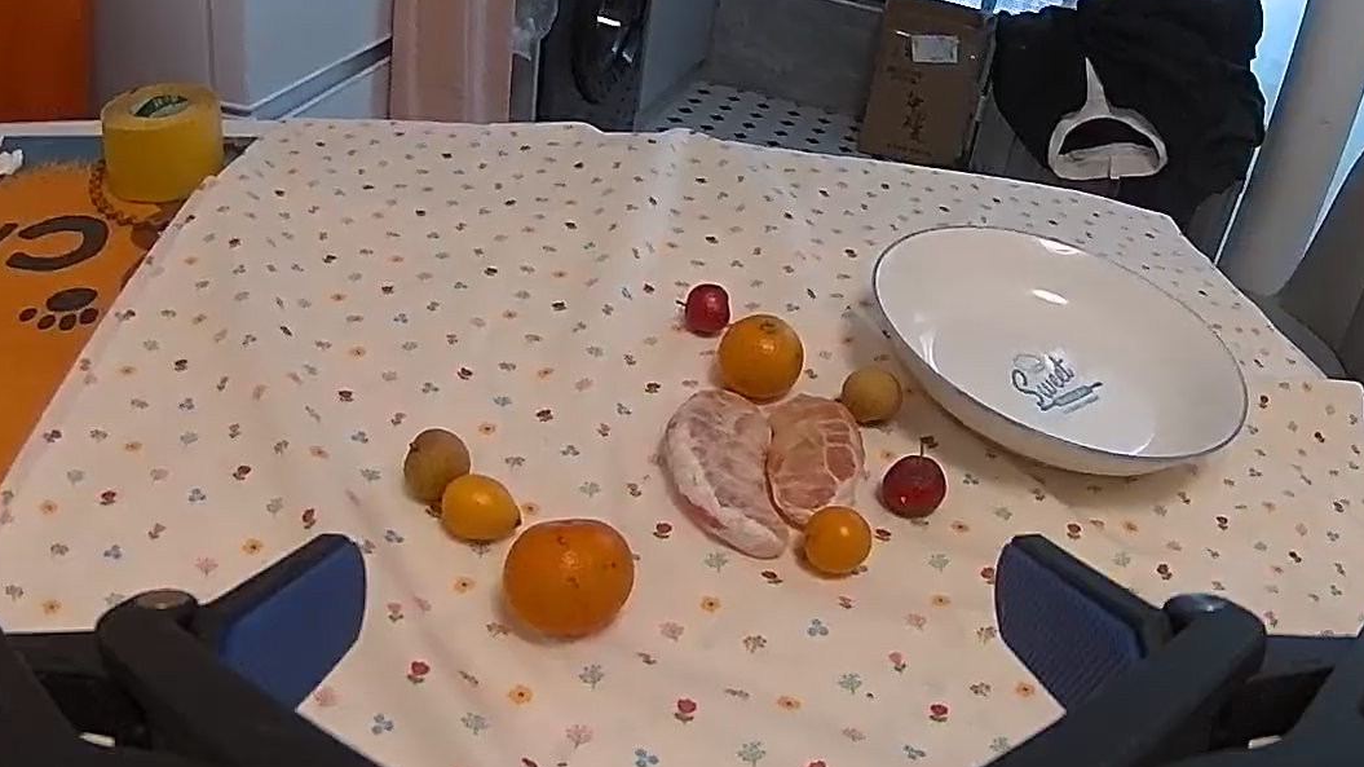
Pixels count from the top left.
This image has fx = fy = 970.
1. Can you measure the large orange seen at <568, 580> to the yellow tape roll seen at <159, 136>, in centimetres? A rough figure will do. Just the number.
40
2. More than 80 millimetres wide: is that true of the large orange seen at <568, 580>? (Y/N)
N.
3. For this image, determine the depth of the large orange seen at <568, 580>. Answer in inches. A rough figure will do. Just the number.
12
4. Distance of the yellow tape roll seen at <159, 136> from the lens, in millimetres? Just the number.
510
